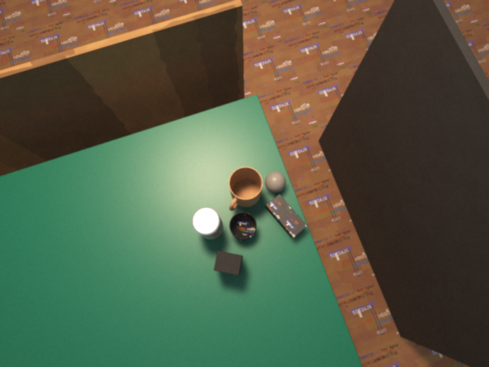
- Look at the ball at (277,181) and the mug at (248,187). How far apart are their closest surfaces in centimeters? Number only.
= 1.3
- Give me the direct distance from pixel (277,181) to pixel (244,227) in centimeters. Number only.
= 15.1
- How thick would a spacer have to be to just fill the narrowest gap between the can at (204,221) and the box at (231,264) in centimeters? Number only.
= 4.0
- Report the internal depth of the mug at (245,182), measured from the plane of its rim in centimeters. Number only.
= 10.6
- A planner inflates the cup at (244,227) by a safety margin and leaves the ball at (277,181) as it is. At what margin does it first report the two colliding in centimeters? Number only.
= 8.4
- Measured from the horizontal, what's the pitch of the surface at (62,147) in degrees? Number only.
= 90
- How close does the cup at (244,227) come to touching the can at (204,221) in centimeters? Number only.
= 1.8
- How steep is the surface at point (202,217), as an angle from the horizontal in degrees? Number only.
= 0
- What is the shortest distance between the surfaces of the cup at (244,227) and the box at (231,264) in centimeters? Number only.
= 4.0
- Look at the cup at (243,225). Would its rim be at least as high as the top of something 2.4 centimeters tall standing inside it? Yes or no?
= yes
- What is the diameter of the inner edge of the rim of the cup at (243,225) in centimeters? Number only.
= 6.5
